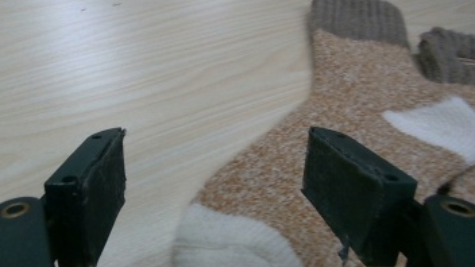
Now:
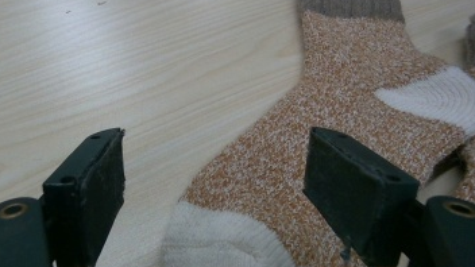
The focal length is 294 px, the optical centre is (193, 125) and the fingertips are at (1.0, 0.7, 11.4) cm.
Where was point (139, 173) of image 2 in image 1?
[150, 173]
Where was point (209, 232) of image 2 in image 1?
[223, 235]
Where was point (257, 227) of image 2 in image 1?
[270, 233]
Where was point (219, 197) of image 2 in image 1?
[232, 202]
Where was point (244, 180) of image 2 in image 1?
[257, 187]
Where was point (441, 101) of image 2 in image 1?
[444, 129]
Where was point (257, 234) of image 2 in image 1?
[270, 240]
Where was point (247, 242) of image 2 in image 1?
[261, 247]
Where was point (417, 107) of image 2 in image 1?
[422, 132]
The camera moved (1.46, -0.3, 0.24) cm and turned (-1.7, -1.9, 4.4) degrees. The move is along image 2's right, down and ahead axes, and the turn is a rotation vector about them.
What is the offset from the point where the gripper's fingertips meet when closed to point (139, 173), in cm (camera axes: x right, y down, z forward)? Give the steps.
Same point in image 1: (150, 173)
Lens distortion: small
With the camera's turn undone = (150, 173) rotated by (1.7, 1.9, -4.4) degrees = (164, 167)
Disparity in x = 164 − 139 = 25 px
Pixels from centre = 164 − 193 = -29 px
Depth = (focal length × move right − pixels from centre × move ahead) / disparity = (294 × 1.46 − (-29) × 0.24) / 25 = (429.24 − (-6.96)) / 25 = 436.2 / 25 = 17.4 cm
Right of the camera = (x − centre x) × depth / focal length = (139 − 193) × 17.4 / 294 = -3.2 cm
Down from the camera = (y − centre y) × depth / focal length = (173 − 125) × 17.4 / 294 = 2.8 cm
Offset = (right, down, depth) − fingertips = (-3.2, 2.8, 17.4) − (1.0, 0.7, 11.4) = (-4.2, 2.1, 6.0) cm
If I closed now, would that point be between the fingertips? no
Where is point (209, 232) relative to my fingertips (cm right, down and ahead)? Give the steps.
Same point in image 1: (223, 235)
Lens distortion: small
With the camera's turn undone = (223, 235) rotated by (1.7, 1.9, -4.4) degrees = (240, 223)
Disparity in x = 240 − 209 = 31 px
Pixels from centre = 240 − 193 = 47 px
Depth = (focal length × move right − pixels from centre × move ahead) / disparity = (294 × 1.46 − 47 × 0.24) / 31 = (429.24 − 11.28) / 31 = 417.96 / 31 = 13.5 cm
Right of the camera = (x − centre x) × depth / focal length = (209 − 193) × 13.5 / 294 = 0.7 cm
Down from the camera = (y − centre y) × depth / focal length = (232 − 125) × 13.5 / 294 = 4.9 cm
Offset = (right, down, depth) − fingertips = (0.7, 4.9, 13.5) − (1.0, 0.7, 11.4) = (-0.3, 4.2, 2.1) cm
If I closed now, would that point be between the fingertips? no
